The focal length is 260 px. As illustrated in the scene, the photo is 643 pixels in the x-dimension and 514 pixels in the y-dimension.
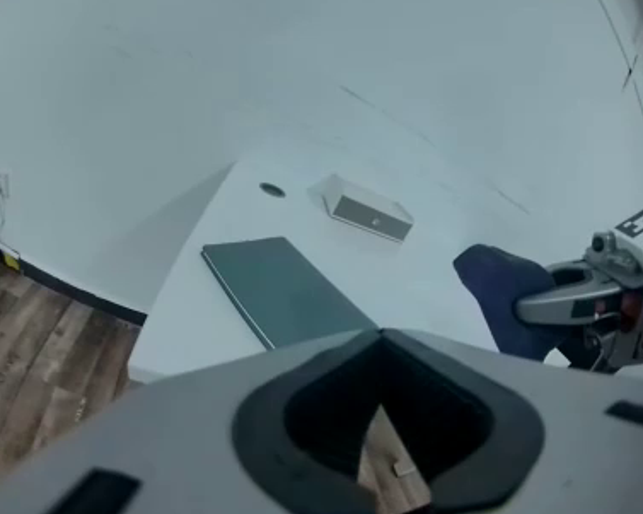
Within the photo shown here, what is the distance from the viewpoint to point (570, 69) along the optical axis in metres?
0.554

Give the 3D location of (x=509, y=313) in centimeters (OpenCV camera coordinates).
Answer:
(16.3, 5.8, 19.4)

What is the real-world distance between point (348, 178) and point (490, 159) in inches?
21.44

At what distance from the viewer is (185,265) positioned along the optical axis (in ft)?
1.000

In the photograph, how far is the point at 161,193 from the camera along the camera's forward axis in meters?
0.693

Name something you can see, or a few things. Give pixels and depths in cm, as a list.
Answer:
- notebook (282, 291): 33.5 cm

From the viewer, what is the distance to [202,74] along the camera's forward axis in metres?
0.536

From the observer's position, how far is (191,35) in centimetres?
47.6

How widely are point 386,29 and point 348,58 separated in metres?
0.137

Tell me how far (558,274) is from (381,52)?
0.673 meters

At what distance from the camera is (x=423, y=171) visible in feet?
2.480

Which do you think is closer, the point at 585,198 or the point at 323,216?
the point at 323,216

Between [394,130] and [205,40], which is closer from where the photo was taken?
[205,40]

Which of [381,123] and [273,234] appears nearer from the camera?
[273,234]

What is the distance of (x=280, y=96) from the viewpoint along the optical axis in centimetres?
58.8

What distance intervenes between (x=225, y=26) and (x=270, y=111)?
0.248 metres

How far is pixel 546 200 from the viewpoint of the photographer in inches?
35.71

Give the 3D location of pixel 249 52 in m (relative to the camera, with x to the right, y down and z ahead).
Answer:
(-0.202, -0.491, 0.518)
